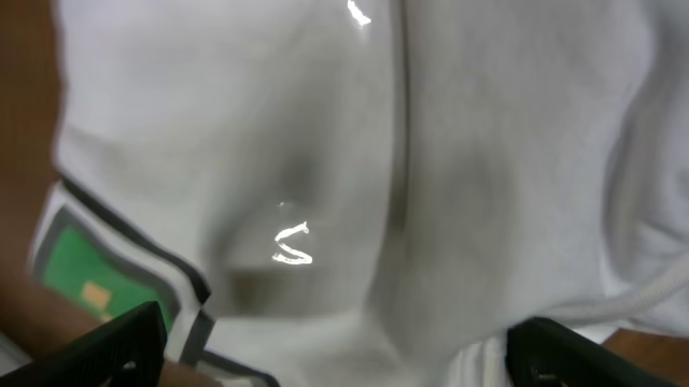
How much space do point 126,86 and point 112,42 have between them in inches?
0.62

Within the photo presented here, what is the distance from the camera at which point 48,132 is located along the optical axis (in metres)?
0.15

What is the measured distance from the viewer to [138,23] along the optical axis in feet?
0.40

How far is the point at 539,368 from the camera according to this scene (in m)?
0.08

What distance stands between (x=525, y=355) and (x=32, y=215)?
0.709 feet

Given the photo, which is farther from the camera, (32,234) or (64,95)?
(32,234)

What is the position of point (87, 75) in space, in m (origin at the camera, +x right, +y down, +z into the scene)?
(-0.099, -0.046, 0.135)

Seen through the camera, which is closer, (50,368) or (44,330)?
(50,368)

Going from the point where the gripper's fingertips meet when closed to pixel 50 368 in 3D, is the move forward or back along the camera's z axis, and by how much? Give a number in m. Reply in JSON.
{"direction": "back", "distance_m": 0.036}

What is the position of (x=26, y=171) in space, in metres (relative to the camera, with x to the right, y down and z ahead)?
(-0.149, -0.010, 0.163)

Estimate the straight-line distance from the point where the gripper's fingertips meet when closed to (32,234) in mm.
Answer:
175

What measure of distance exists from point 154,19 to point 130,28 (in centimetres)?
1.1

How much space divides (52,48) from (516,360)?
19.6cm

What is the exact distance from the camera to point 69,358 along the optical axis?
6.2 cm

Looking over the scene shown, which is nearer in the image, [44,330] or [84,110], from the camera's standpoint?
[84,110]

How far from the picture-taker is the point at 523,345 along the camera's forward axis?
0.09 meters

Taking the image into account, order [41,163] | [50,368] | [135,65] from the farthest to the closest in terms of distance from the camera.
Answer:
1. [41,163]
2. [135,65]
3. [50,368]

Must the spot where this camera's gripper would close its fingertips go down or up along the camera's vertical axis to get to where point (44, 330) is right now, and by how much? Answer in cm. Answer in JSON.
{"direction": "down", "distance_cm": 4.3}

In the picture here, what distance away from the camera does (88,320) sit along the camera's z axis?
7.06 inches

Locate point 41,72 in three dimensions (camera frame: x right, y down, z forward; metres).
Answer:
(-0.125, -0.050, 0.144)

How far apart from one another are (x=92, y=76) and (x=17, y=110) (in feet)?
0.17

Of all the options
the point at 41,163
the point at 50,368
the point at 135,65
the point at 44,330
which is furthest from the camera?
the point at 44,330

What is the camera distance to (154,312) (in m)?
0.09

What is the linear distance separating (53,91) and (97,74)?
2.8 centimetres

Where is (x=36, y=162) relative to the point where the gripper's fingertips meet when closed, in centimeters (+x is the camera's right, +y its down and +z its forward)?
(-14.0, -4.8, 6.4)

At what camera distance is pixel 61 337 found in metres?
0.19

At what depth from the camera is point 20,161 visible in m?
0.16
